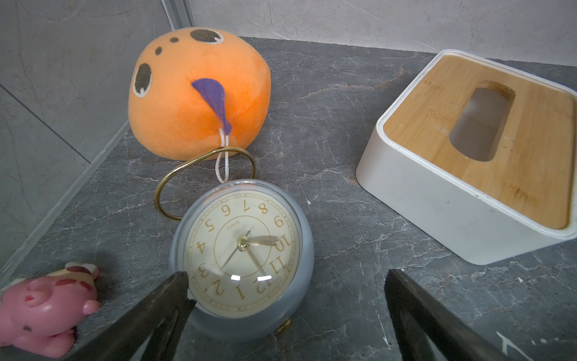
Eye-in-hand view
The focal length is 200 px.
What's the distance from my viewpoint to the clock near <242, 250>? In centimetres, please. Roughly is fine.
11 cm
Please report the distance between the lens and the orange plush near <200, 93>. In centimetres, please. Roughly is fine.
13 cm
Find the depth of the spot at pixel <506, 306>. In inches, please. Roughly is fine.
6 in
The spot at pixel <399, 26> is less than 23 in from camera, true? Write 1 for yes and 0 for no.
1
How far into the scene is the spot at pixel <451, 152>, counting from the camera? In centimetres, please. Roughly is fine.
14 cm
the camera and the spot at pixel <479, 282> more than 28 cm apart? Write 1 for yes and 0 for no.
0
